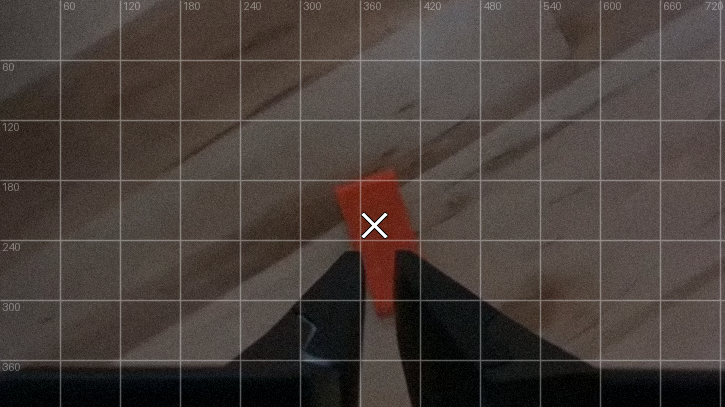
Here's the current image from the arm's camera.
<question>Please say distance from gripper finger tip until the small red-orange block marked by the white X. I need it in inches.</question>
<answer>2.0 inches</answer>
